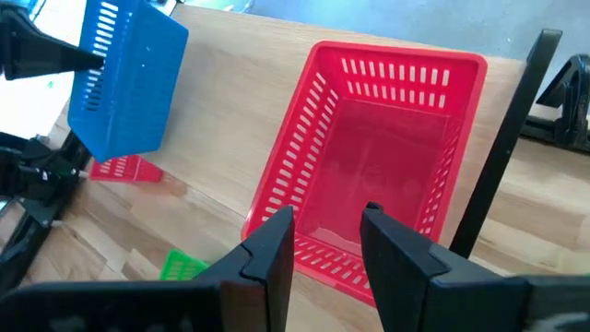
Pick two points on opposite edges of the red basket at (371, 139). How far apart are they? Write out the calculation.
Actual size: about 15.3 cm
Opposite edges: (322, 281), (410, 49)
Size in pixels = sqrt((410 - 322)^2 + (281 - 49)^2) = 248 px
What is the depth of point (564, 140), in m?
0.300
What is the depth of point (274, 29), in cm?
32.1
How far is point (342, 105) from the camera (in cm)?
25.5
